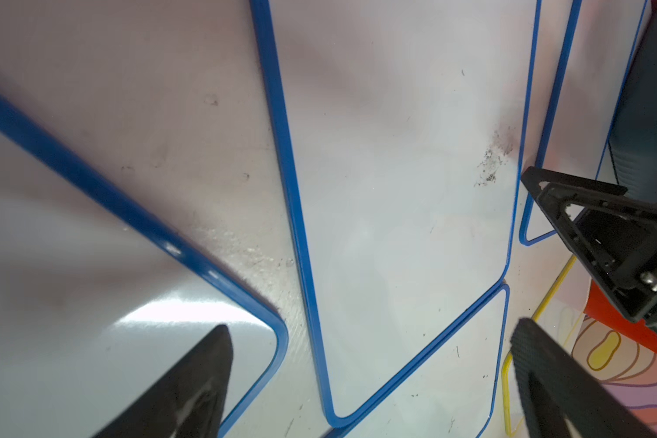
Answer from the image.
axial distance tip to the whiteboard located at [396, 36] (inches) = 4
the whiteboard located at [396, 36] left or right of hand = right
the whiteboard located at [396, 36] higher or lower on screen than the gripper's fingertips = higher
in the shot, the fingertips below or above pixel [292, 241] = below
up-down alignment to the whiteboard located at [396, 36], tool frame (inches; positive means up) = +3
